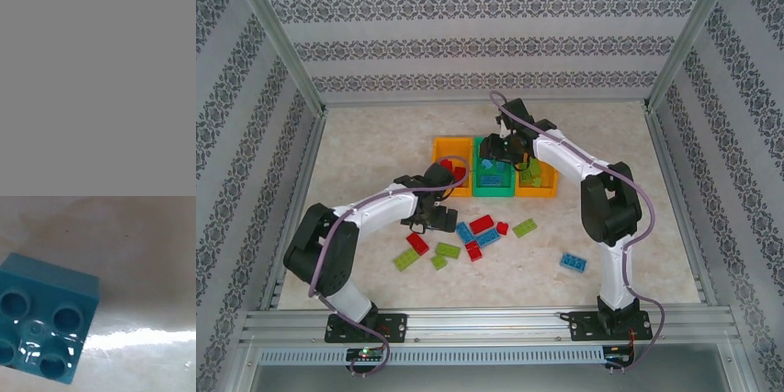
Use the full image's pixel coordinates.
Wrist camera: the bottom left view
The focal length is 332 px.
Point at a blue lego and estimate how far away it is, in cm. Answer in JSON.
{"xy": [39, 318], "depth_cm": 10.2}
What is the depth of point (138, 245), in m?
0.113
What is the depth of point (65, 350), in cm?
10.2
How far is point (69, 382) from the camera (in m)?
0.107
